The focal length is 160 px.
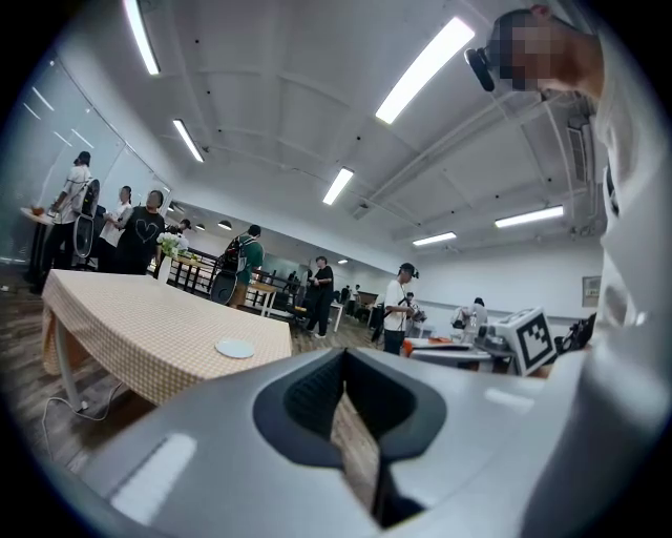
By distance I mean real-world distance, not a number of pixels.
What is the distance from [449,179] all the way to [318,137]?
8.430ft

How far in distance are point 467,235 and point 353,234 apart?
3.20 meters

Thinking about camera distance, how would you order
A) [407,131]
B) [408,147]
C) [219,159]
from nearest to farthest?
[407,131]
[408,147]
[219,159]

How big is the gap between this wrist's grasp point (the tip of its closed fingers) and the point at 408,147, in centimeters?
315.4

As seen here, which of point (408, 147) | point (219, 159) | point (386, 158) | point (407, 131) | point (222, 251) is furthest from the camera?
point (222, 251)

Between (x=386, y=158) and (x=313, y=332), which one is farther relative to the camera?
(x=313, y=332)

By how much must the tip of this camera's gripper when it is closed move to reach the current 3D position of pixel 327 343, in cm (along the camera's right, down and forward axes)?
(-24.1, 140.4, 279.0)

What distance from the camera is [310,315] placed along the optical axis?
3106 millimetres

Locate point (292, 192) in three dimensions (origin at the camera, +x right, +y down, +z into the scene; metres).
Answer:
(-1.281, -2.069, 4.020)

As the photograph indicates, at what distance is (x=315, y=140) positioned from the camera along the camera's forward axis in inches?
101.69

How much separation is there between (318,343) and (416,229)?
3922 mm

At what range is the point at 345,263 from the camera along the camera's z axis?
232.65 inches

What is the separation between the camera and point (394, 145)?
2.23 m

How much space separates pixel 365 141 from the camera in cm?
232.7

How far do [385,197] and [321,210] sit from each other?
1.83 metres

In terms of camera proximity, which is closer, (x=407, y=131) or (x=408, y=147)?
(x=407, y=131)

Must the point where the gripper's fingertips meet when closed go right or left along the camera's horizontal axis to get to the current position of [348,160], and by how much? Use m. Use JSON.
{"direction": "right", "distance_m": 0.174}

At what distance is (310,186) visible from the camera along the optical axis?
394.1cm

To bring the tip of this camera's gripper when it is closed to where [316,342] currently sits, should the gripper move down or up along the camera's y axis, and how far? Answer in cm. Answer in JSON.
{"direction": "down", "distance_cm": 134.4}

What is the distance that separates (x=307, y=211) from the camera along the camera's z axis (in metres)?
4.17

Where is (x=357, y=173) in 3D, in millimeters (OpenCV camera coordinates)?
(399, -2046, 3133)

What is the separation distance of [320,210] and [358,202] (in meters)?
1.08

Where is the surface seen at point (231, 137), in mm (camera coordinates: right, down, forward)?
(-2455, -2996, 2582)

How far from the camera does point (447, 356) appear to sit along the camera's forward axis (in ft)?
0.49

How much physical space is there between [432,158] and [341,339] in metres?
3.95

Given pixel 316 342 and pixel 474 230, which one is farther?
pixel 474 230

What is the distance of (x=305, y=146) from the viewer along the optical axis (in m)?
2.77
